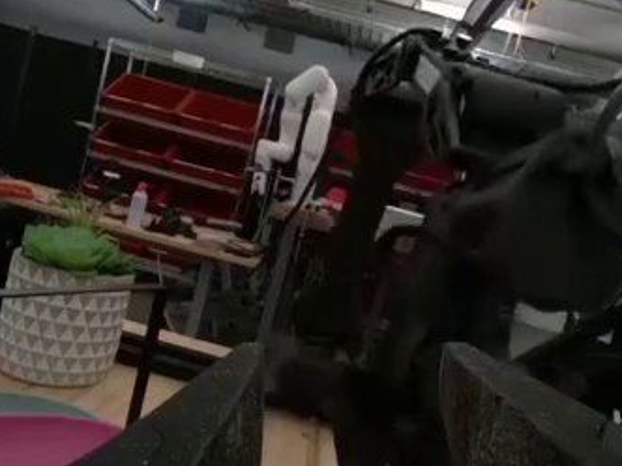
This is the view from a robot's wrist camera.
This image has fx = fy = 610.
Input: Find the real distance, not the image one, between the spot at pixel 85,283 and the spot at pixel 484,141. (Unit: m) Reply in plain English.
Output: The direct distance between the spot at pixel 85,283 and the spot at pixel 484,141 works out to 0.46 metres.
Input: how far between the spot at pixel 379,30 and the spot at pixel 583,40
(Unit: m) Reply in plain English.
Output: In the real scene, the spot at pixel 379,30 and the spot at pixel 583,40 are separated by 1.48 metres, point to point.
Input: Which is further into the scene, the spot at pixel 583,40 or the spot at pixel 484,141? Reply in plain English.
Output: Checking the spot at pixel 583,40 against the spot at pixel 484,141, the farther from the camera turns out to be the spot at pixel 583,40.
